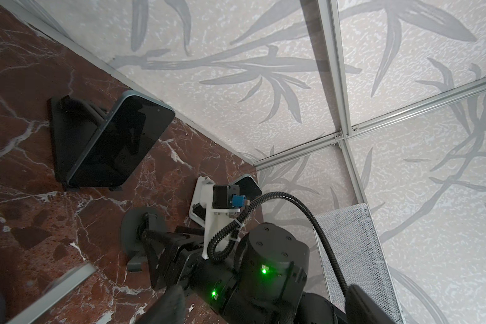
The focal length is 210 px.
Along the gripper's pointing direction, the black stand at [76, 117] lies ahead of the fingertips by 25 centimeters.
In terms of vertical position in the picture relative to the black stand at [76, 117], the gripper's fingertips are further down.
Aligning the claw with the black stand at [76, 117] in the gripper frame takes 27 centimeters left and 2 centimeters up.
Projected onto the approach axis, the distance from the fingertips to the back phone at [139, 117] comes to 20 centimeters.
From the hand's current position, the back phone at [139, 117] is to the left.
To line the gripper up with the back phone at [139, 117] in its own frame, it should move 15 centimeters left and 3 centimeters up.
